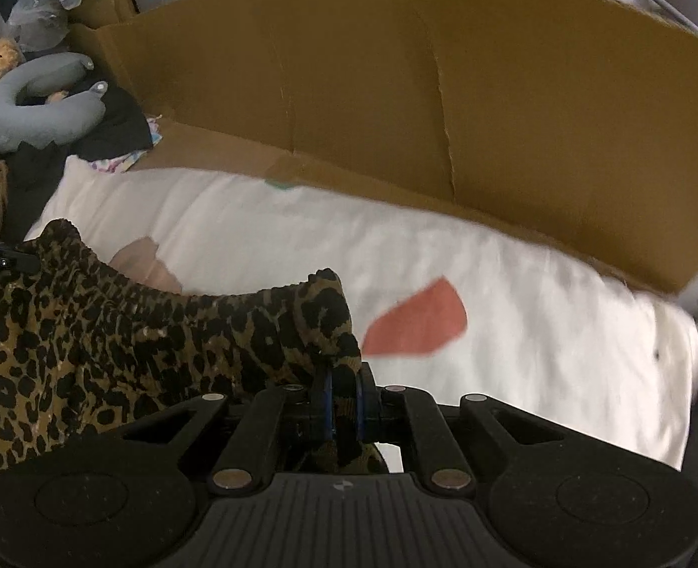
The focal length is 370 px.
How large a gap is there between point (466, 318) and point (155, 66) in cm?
55.7

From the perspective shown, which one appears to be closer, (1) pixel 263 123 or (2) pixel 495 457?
(2) pixel 495 457

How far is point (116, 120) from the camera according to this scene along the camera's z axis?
0.501 metres

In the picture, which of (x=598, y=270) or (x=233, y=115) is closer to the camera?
(x=598, y=270)

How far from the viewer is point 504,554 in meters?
0.039

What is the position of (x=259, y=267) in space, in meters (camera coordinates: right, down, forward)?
(-0.073, -0.014, 0.302)

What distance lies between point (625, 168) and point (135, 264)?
15.73 inches

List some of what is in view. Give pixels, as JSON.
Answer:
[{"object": "leopard cloth", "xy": [123, 344]}]

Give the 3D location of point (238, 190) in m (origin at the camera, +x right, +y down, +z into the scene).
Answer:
(-0.116, -0.098, 0.376)

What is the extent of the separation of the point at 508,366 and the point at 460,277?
0.257ft

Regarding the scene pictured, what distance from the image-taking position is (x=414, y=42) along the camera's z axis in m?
0.217

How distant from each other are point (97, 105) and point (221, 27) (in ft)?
1.082

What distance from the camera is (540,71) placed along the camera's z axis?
0.549 feet

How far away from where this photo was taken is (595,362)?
7.97 inches

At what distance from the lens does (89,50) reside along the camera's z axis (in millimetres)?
465

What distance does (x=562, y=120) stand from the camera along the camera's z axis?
0.181 meters

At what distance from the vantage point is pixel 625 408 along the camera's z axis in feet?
0.604

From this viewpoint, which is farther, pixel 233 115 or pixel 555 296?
pixel 233 115
